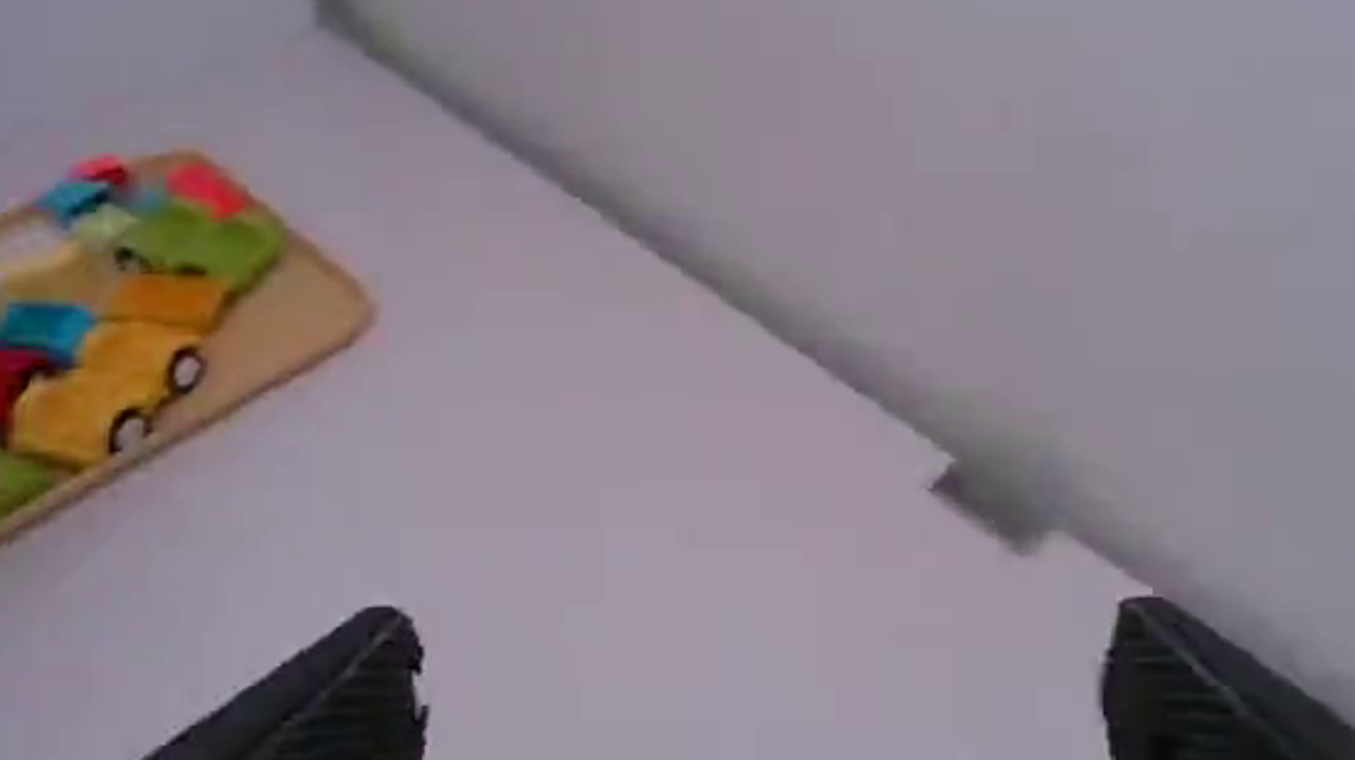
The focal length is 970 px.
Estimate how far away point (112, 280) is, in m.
0.624
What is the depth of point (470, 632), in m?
0.466
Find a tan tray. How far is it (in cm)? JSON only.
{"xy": [304, 309], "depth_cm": 61.9}
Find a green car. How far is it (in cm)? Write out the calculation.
Pixel: (178, 240)
Opposite edges: (128, 229), (276, 256)
Size in the image = √((276 − 128)² + (256 − 229)²) = 150 px
Real size ≈ 9.8 cm
Depth = focal length × real size / size in the image = 970 × 9.8 / 150 = 63.4 cm
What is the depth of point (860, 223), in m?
0.561
